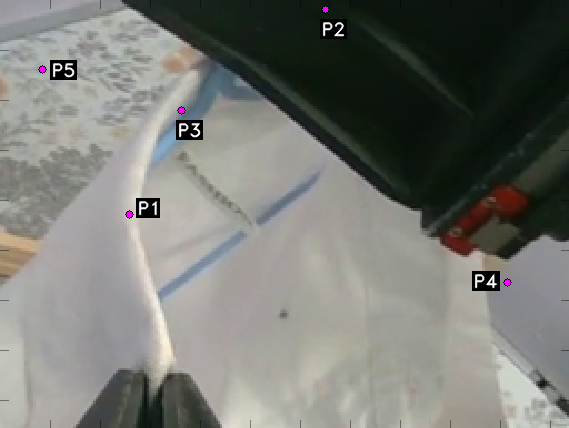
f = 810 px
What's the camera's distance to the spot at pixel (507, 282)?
87.7 cm.
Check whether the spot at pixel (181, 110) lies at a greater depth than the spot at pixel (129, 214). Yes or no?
Yes.
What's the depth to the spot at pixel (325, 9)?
16.9 cm.
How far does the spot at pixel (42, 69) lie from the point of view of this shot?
85.5 cm.
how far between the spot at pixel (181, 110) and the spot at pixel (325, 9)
4.5 cm.
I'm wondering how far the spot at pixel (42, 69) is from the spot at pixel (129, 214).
74.6 cm.
